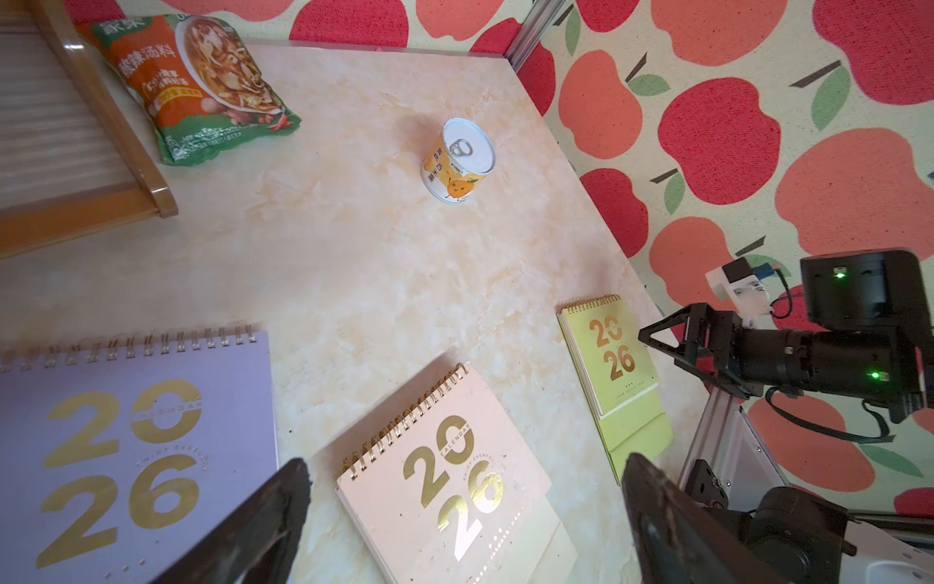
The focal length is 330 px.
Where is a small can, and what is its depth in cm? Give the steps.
Position in the image: (458, 161)
Edges: (430, 190), (482, 131)
Apparent span = √((482 - 430)² + (190 - 131)²) = 79 px
Physical span ≈ 9.3 cm
Depth = focal length · physical span / apparent span = 330 · 9.3 / 79 = 38.8 cm
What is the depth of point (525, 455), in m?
0.305
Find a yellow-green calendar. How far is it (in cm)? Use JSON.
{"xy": [614, 366], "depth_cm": 45.8}
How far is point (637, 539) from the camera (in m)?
0.089
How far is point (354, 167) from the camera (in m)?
0.368
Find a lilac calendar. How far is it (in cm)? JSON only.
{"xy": [137, 428], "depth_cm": 20.4}
